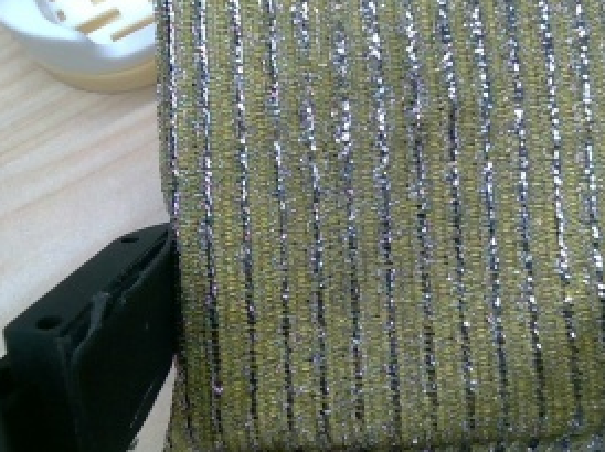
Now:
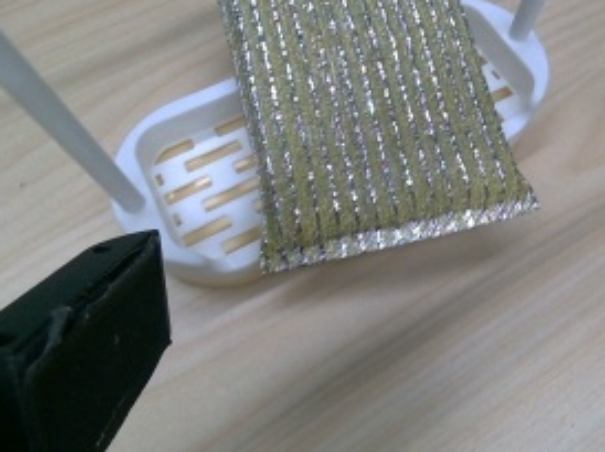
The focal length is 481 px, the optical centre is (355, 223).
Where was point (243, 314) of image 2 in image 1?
[145, 117]
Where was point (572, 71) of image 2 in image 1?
out of view
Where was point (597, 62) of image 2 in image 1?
out of view
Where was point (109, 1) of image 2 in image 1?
out of view
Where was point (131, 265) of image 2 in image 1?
on the gripper
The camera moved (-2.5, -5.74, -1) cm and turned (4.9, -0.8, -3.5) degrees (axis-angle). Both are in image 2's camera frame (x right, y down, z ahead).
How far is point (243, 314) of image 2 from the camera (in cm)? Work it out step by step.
In image 1: (145, 117)
Lens distortion: small
Without the rotation = (145, 117) rotated by (-4.9, 0.8, 3.5) degrees = (162, 148)
Parallax in y = 148 - 314 = -166 px
Pixels from centre = 148 - 223 = -75 px
Depth = (focal length * move down - pixels from centre * move ahead) / parallax = (481 * (-5.74) - (-75) * (-1)) / (-166) = (-2760.94 - 75) / (-166) = -2835.94 / (-166) = 17.1 cm
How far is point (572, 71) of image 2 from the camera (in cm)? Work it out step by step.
In image 1: out of view, so can't triangulate
Depth: about 21.3 cm
